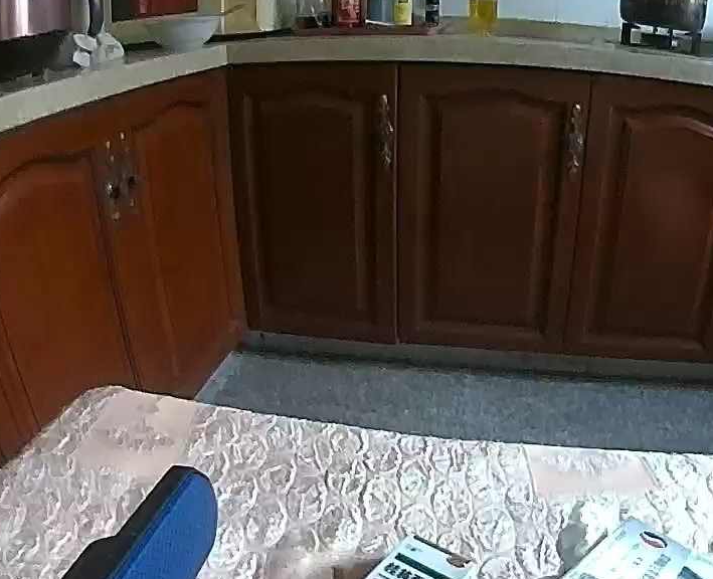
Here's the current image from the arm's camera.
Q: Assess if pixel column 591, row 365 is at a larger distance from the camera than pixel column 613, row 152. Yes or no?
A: Yes.
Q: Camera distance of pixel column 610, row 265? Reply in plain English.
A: Approximately 1.29 m.
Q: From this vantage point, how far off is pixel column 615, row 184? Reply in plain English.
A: The camera is 1.21 m from pixel column 615, row 184.
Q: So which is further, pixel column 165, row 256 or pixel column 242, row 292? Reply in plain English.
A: My answer is pixel column 242, row 292.
